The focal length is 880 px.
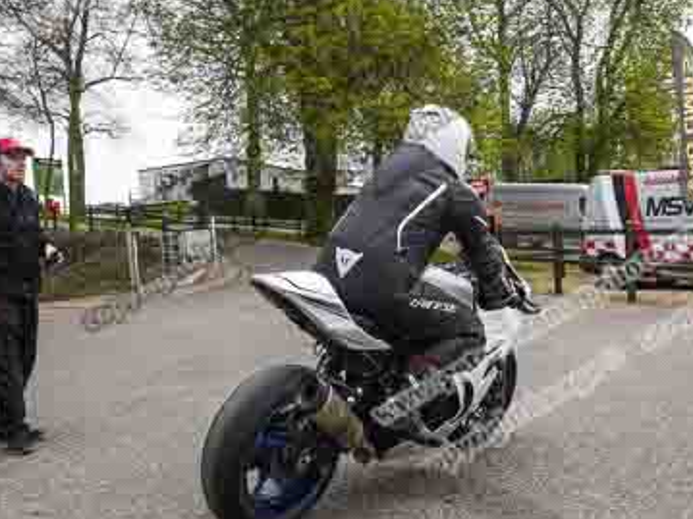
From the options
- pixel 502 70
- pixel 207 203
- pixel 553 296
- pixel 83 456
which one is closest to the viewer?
pixel 83 456

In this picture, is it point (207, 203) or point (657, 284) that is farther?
point (207, 203)

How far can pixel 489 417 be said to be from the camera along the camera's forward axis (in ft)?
15.0

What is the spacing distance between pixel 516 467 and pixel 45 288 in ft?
61.5

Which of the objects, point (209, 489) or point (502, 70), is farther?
point (502, 70)

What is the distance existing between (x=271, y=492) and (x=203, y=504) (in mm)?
587

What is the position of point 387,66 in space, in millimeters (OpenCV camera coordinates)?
(1092, -5126, 23651)

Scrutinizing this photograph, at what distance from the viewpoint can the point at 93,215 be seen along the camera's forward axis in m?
33.5

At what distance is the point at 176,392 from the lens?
707cm

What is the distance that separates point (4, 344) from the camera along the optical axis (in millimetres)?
5201

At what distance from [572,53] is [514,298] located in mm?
32603

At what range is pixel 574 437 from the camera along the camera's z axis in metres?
4.96

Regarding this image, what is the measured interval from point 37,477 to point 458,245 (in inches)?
98.3

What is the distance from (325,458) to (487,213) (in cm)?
131

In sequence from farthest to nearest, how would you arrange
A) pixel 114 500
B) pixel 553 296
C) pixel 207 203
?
pixel 207 203 > pixel 553 296 > pixel 114 500

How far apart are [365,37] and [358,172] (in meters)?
11.1

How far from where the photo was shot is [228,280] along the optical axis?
68.7 ft

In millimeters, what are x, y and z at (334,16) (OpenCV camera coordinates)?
(-289, -6373, 23421)

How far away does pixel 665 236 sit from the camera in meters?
15.6

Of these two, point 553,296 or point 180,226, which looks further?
point 180,226

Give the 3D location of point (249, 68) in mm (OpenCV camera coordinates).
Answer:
(-2605, -5180, 24288)

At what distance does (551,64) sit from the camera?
34413 mm

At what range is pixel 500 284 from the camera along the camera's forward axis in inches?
155
